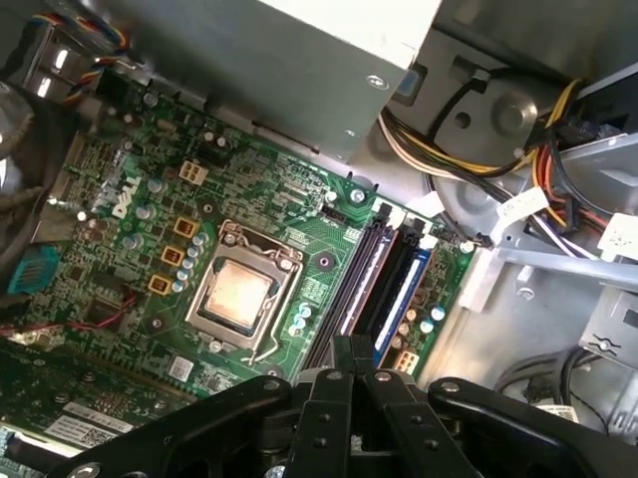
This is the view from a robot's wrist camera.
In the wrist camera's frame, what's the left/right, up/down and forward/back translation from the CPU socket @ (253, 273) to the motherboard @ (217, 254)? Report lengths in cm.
2.1 centimeters left, 1.1 centimeters up, 0.1 centimeters back

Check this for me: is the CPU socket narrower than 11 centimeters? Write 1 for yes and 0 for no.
1

